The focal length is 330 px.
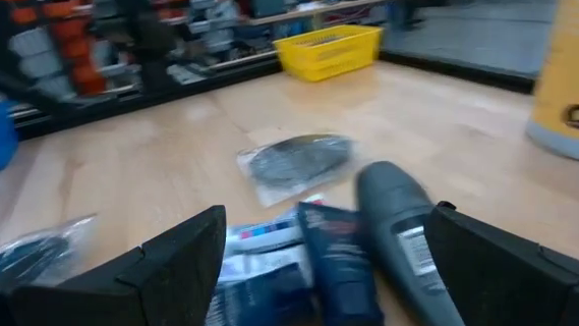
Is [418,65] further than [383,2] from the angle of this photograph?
No

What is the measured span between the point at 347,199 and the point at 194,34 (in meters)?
1.914

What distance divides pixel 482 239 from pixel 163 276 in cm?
7.3

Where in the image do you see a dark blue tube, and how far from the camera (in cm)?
[341,267], 16.6 cm

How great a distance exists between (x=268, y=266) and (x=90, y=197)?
0.209m

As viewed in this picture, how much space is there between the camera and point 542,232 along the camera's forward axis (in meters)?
0.202

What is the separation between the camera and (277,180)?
289 millimetres

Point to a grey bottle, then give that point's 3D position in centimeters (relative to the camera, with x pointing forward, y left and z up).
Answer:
(403, 235), at (17.0, -5.9, -3.8)

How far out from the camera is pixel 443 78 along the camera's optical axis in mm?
465

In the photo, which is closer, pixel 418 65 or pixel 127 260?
pixel 127 260

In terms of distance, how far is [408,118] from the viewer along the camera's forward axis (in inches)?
14.45

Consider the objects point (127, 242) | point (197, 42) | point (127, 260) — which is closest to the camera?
point (127, 260)

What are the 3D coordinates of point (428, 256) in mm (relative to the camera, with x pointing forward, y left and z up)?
(160, -68, -45)

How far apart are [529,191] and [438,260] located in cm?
19.2

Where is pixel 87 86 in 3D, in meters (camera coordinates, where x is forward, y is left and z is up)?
(2.065, 1.274, 0.484)

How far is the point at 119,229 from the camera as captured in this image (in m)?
0.259

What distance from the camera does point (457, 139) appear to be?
0.315m

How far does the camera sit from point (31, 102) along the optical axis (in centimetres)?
46.0

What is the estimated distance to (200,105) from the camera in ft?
1.636
